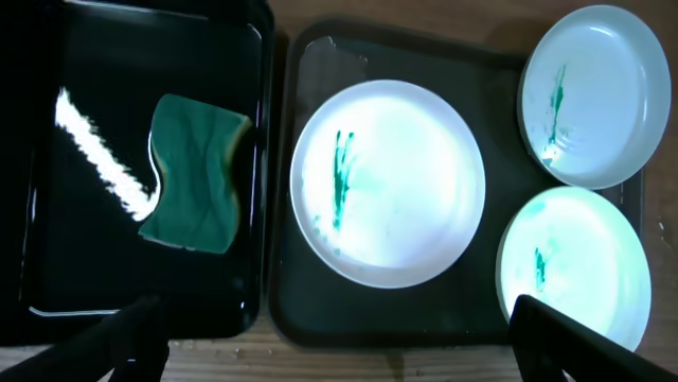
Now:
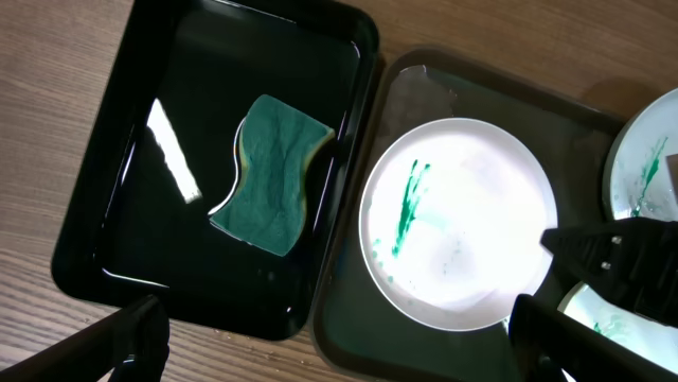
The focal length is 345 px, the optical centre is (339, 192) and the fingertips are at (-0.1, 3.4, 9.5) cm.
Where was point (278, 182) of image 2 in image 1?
[201, 181]
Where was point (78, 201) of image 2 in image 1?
out of view
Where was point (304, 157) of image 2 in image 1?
[223, 150]
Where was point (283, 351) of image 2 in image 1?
[248, 346]
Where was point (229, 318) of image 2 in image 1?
[183, 327]
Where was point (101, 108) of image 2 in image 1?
out of view
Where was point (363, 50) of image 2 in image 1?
[262, 30]
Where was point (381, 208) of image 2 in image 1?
[314, 185]
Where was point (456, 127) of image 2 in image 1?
[369, 91]
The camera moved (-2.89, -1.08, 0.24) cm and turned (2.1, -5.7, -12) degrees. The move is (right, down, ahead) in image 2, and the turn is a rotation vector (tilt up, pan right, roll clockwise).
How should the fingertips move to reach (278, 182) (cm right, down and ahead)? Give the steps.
Match in image 1: (201, 181)
Lens distortion: small
With the camera's turn undone = (201, 181) rotated by (-2.1, 5.7, 12) degrees = (243, 170)
Parallax in x = 243 - 278 = -35 px
Pixels from centre = 243 - 339 = -96 px
Depth = (focal length · move right - pixels from centre · move ahead) / parallax = (345 · (-2.89) - (-96) · 0.24) / (-35) = (-997.05 - (-23.04)) / (-35) = -974.01 / (-35) = 27.8 cm
Right of the camera = (x - centre x) · depth / focal length = (278 - 339) · 27.8 / 345 = -4.9 cm
Down from the camera = (y - centre y) · depth / focal length = (182 - 192) · 27.8 / 345 = -0.8 cm
Offset = (right, down, depth) - fingertips = (-4.9, -0.8, 27.8) - (-0.1, 3.4, 9.5) = (-4.8, -4.2, 18.3) cm
Would the fingertips close on that exact spot? no
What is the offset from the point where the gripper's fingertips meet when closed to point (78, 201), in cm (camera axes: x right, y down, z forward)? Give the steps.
Match in image 1: out of view, so can't triangulate
Depth by eye ≈ 24.5 cm
Right of the camera ≈ -18.7 cm
Down from the camera ≈ 0.7 cm
Offset = (right, down, depth) - fingertips = (-18.7, 0.7, 24.5) - (-0.1, 3.4, 9.5) = (-18.6, -2.7, 15.0) cm
Would the fingertips close on that exact spot? no
